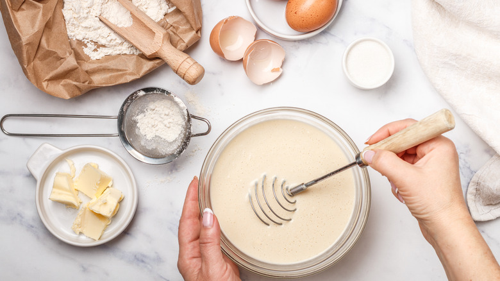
What's the straight distance from the glass mixing bowl located at (350, 225) over to the butter cube located at (92, 180)?
1) 14.1 cm
2) 65.2 cm
3) 30.3 cm
4) 140.4 cm
3
Please work out how wide the cracked eggshell located at (232, 37) is.
1) 4.8 cm
2) 2.5 cm
1
how wide is the pale batter in bowl located at (295, 164), more than 23 cm?
1) Yes
2) No
2
What's the grasp width for the butter cube located at (92, 180)?
1) 4.1 cm
2) 2.7 cm
3) 9.9 cm
4) 6.4 cm
1
